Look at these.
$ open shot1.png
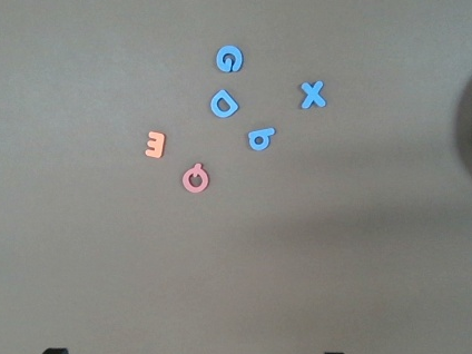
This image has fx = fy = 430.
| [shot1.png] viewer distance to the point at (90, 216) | 58 cm |
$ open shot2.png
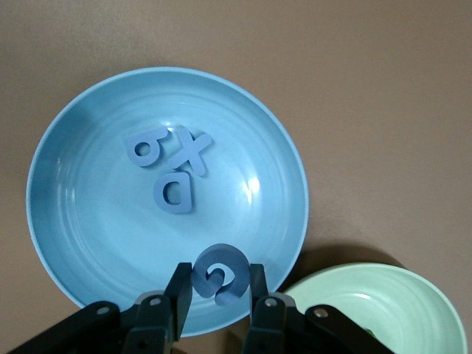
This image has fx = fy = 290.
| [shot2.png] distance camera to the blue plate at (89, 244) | 22 cm |
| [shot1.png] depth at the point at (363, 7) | 55 cm |
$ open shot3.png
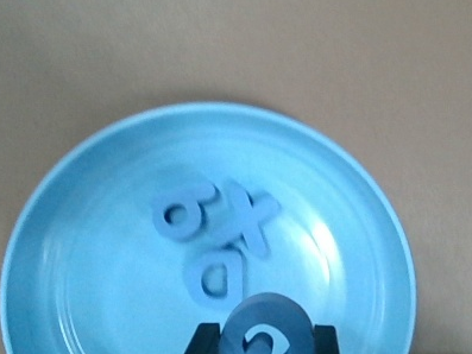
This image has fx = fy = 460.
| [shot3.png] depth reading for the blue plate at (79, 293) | 24 cm |
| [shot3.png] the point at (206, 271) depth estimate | 24 cm |
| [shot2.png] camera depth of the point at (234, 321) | 21 cm |
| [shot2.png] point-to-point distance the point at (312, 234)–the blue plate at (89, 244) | 18 cm |
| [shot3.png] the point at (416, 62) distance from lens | 23 cm |
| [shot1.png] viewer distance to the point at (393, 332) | 60 cm |
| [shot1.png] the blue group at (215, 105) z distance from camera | 56 cm |
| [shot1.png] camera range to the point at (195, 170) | 57 cm |
